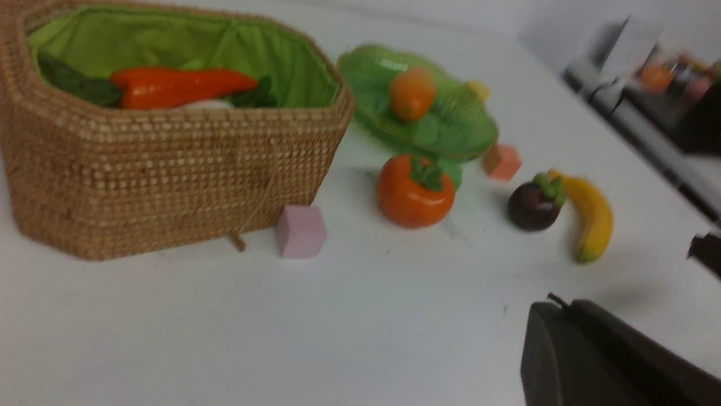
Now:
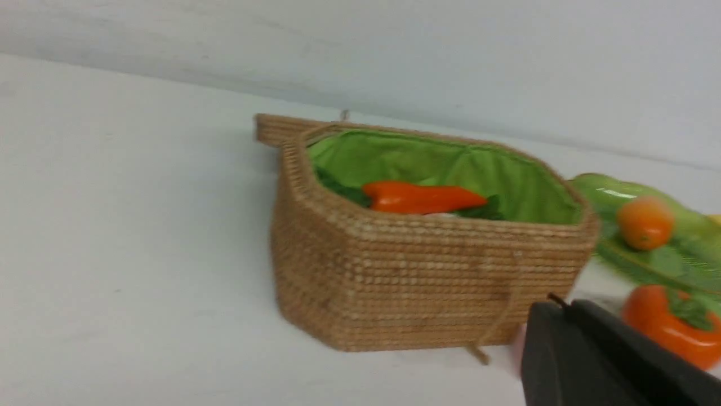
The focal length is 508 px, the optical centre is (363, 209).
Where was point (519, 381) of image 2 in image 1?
[281, 260]
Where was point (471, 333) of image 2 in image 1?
[235, 222]
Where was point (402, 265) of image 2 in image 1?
[149, 165]
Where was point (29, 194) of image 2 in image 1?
out of view
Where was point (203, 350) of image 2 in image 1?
out of view
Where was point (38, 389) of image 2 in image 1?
out of view
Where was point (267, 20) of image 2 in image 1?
out of view
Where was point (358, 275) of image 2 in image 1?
[99, 181]
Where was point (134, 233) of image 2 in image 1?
out of view
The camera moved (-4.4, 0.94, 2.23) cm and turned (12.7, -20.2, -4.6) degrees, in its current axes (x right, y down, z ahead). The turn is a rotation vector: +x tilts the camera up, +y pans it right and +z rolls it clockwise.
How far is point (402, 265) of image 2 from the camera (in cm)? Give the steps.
Match in image 1: (149, 165)
Lens distortion: small
Without the rotation = (149, 165) rotated by (-12.7, 20.2, 4.6) degrees = (339, 269)
Disparity in x = 339 − 402 = -63 px
Pixels from centre = 339 − 363 = -24 px
Depth = (focal length × move right − pixels from centre × move ahead) / disparity = (508 × (-4.4) − (-24) × 2.23) / (-63) = (-2235.2 − (-53.52)) / (-63) = -2181.68 / (-63) = 34.6 cm
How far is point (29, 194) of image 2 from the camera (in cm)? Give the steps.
Match in image 1: out of view, so can't triangulate
Estimated depth ≈ 45.8 cm
